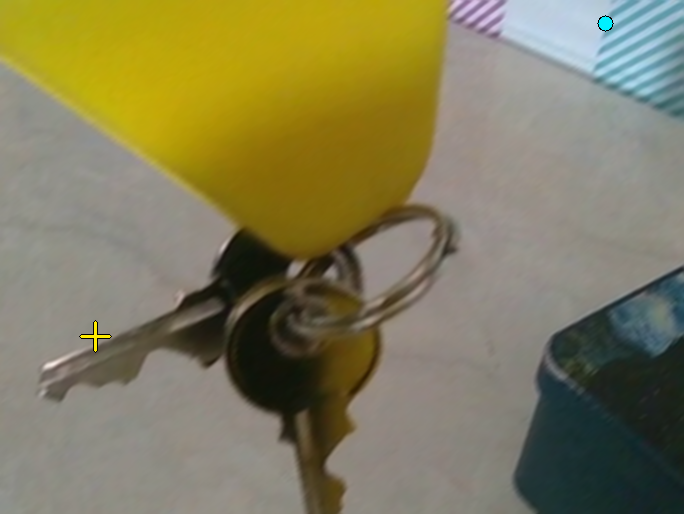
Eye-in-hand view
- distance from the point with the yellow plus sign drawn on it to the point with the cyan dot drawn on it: 16.0 inches.
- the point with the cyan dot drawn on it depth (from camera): 20.8 inches.
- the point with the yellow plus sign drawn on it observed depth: 13.5 inches.
